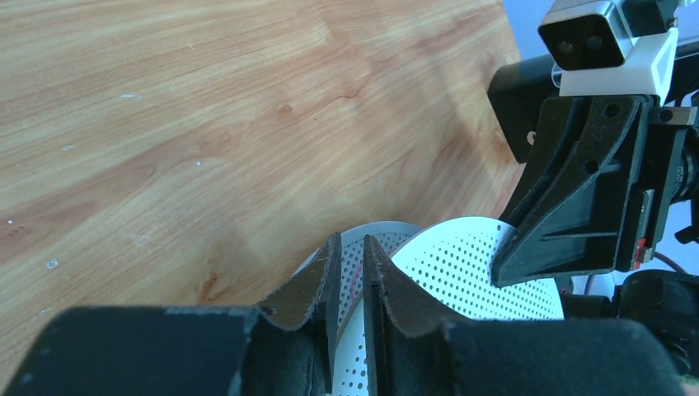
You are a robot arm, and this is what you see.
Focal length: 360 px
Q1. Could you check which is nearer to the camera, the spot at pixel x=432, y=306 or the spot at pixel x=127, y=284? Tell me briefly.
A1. The spot at pixel x=432, y=306 is nearer the lens.

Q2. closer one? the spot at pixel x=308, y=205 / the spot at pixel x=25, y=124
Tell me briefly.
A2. I'd say the spot at pixel x=25, y=124.

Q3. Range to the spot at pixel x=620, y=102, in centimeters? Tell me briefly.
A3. 18.7cm from the camera.

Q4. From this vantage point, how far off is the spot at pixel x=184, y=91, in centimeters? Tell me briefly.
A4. 17.2cm or so.

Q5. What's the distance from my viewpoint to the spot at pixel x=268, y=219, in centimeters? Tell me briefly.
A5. Roughly 19.4cm.

